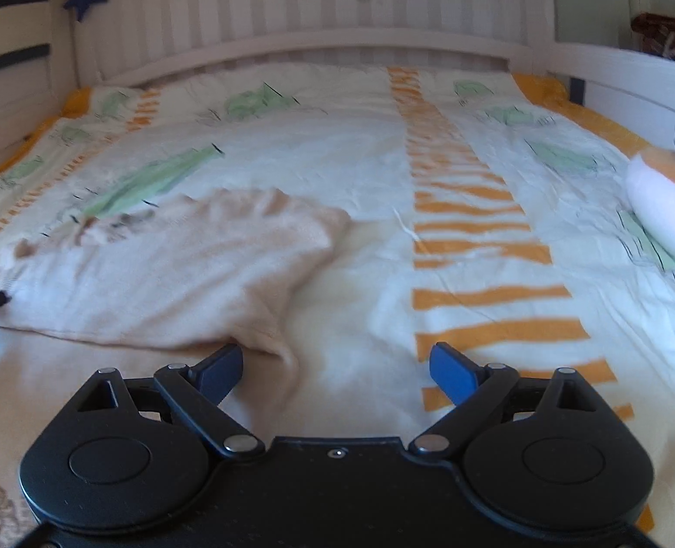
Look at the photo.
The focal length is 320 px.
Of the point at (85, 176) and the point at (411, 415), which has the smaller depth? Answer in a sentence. In this photo, of the point at (85, 176) and the point at (411, 415), the one closer to the camera is the point at (411, 415).
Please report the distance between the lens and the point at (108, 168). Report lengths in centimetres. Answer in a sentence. The distance from the camera to the point at (108, 168) is 53.5 centimeters.
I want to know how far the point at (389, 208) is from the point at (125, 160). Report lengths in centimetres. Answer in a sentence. The distance separating the point at (389, 208) and the point at (125, 160) is roughly 61.0 centimeters.
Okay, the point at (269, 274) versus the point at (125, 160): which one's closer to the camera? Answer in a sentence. In this photo, of the point at (269, 274) and the point at (125, 160), the one closer to the camera is the point at (269, 274).
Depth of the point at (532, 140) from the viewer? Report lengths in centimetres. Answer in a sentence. From the lens, the point at (532, 140) is about 47.0 centimeters away.
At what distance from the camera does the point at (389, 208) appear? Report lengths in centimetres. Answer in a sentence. Seen from the camera, the point at (389, 208) lies at a depth of 27.0 centimeters.
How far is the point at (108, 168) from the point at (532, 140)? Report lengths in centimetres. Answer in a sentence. The distance separating the point at (108, 168) and the point at (532, 140) is roughly 83.8 centimeters.
